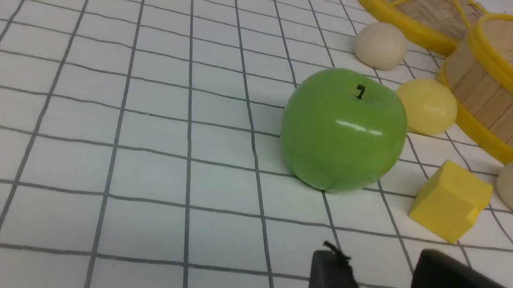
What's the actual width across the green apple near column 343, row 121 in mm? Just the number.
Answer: 74
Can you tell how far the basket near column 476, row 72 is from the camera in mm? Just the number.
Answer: 383
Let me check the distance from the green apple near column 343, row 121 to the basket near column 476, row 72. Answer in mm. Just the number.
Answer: 222
